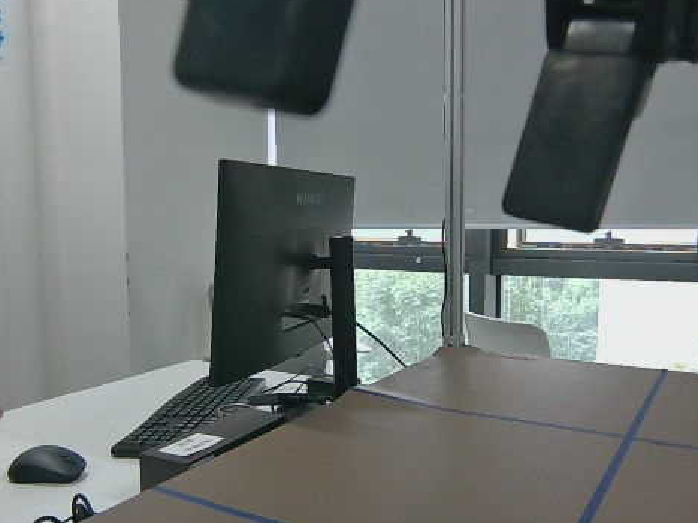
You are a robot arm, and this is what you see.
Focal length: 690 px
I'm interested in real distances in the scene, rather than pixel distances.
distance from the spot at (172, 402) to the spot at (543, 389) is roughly 0.7 m
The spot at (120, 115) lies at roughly 2.2 m from the camera.
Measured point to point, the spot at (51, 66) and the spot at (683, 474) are 2.2 m apart.
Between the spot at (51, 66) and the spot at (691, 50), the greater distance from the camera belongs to the spot at (51, 66).
